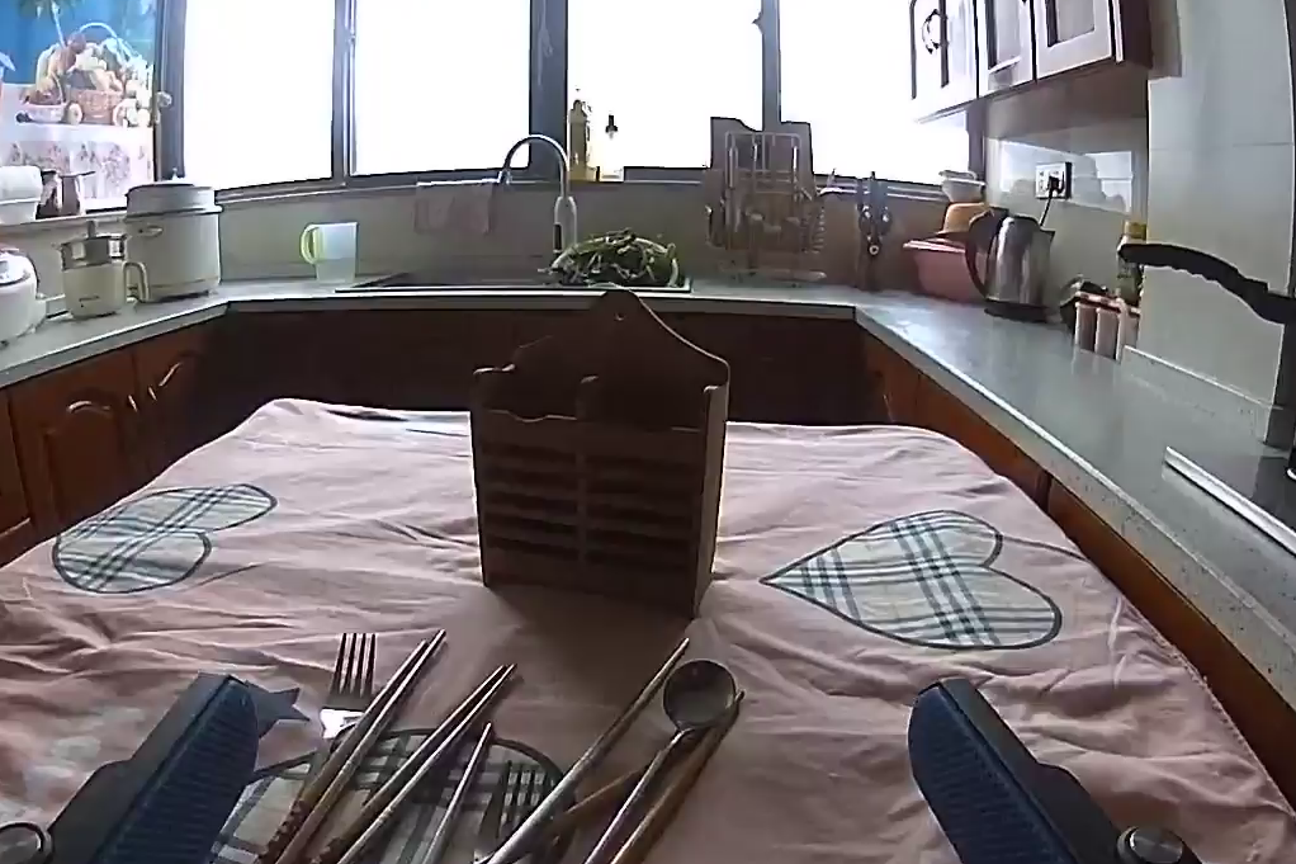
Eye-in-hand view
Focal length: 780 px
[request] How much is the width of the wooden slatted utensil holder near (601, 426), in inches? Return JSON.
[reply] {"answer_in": 5.9}
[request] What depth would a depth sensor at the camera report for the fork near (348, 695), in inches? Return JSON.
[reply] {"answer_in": 14.9}
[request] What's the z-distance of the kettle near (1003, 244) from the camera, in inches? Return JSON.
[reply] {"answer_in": 57.6}
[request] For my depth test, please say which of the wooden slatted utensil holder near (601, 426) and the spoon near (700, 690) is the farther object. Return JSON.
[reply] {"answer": "wooden slatted utensil holder"}
